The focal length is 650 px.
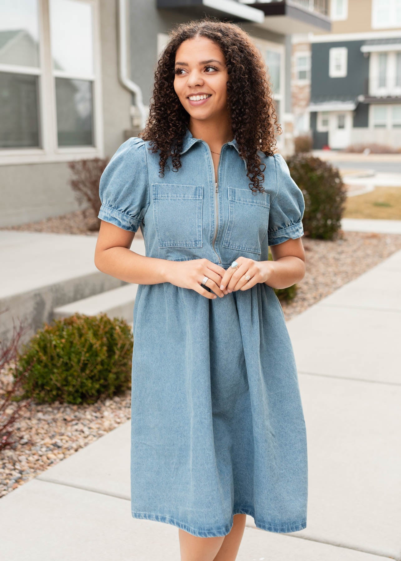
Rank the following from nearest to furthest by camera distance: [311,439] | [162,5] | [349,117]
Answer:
1. [311,439]
2. [162,5]
3. [349,117]

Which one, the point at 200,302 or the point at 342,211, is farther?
the point at 342,211

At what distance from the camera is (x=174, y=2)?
11.5 meters

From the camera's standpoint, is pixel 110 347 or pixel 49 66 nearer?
pixel 110 347

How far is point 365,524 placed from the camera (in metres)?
2.69

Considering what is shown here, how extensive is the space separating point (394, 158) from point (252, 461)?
33170 mm

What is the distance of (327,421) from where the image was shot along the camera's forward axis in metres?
3.71

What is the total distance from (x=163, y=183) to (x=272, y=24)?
15194mm

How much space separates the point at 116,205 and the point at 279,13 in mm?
14399

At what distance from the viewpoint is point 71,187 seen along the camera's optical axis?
964 centimetres

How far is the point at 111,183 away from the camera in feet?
6.15

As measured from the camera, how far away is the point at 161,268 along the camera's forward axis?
1.82 m

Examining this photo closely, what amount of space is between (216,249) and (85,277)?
366cm

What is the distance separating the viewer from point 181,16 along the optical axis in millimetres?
12398

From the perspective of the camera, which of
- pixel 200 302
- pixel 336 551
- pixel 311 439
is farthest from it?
pixel 311 439

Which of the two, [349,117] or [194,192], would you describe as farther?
[349,117]

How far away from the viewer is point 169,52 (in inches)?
75.2

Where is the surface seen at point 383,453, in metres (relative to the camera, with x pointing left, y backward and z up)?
(-0.94, -3.33, -0.88)

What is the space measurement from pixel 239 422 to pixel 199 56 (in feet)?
3.48

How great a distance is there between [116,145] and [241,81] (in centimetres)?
931

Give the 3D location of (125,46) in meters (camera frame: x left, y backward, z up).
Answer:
(1.22, -10.65, 3.83)

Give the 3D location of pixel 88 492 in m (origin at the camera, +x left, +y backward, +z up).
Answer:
(0.51, -2.92, -0.96)

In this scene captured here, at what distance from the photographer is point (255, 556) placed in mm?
2500
